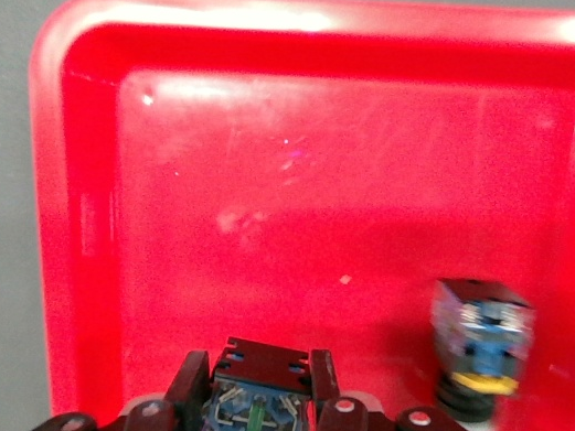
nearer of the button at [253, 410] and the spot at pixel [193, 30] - the button at [253, 410]
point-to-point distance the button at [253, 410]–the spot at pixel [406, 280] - 4 inches
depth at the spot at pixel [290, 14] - 7 inches
